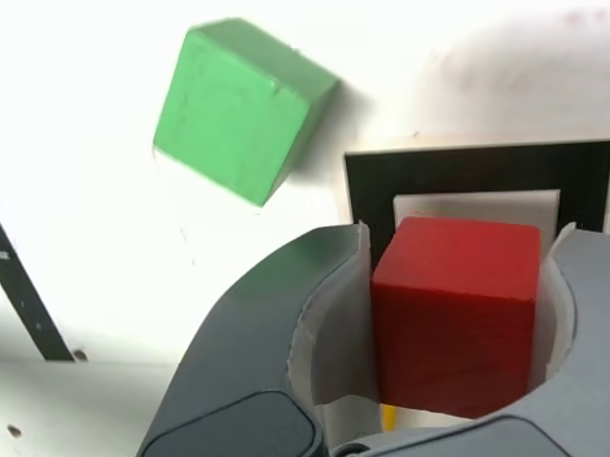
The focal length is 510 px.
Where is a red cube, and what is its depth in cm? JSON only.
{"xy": [456, 313], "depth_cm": 11.6}
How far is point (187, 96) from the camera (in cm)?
14.9
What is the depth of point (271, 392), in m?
0.08
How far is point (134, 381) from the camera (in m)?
0.28
